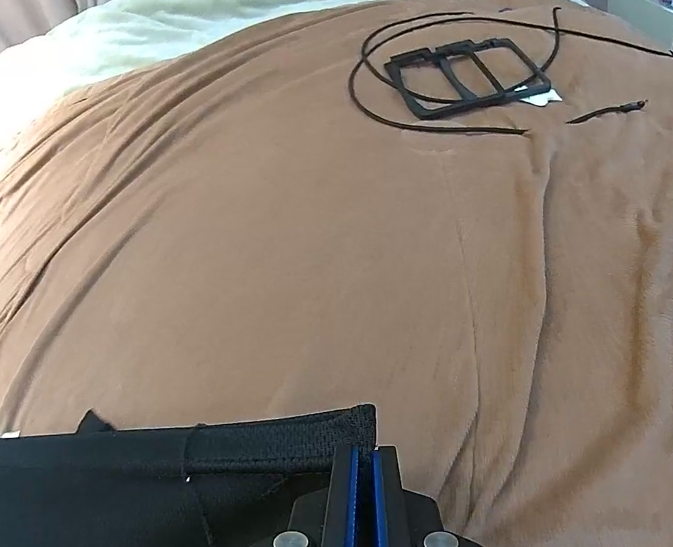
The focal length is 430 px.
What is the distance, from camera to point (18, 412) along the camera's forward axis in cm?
22.5

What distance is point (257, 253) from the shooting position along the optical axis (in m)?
0.253

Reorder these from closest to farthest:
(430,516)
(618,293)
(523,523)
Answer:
(430,516), (523,523), (618,293)

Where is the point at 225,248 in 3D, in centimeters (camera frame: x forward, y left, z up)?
(26.2, 6.7, 1.6)

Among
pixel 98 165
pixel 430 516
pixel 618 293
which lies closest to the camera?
pixel 430 516

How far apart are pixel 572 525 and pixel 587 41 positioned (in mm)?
457

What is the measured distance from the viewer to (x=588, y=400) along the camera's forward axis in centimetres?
15.6

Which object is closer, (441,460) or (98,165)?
(441,460)

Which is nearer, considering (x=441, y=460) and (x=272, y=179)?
(x=441, y=460)

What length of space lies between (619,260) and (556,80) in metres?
0.219

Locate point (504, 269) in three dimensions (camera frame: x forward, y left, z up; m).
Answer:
(0.207, -0.082, 0.004)

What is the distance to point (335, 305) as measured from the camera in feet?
0.705

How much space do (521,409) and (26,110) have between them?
3.506 ft

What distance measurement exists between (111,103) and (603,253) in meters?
0.591

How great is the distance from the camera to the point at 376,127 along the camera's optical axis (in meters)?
0.320

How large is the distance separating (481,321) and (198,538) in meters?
0.150

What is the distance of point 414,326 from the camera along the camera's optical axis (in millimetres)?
197

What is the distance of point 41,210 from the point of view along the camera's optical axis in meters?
0.399

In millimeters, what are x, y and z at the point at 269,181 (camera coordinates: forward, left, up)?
(299, 46, 64)

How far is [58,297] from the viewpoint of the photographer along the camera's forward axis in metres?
0.281

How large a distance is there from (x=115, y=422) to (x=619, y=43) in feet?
1.827

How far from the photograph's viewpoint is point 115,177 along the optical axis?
0.378 meters

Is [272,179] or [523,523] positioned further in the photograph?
[272,179]
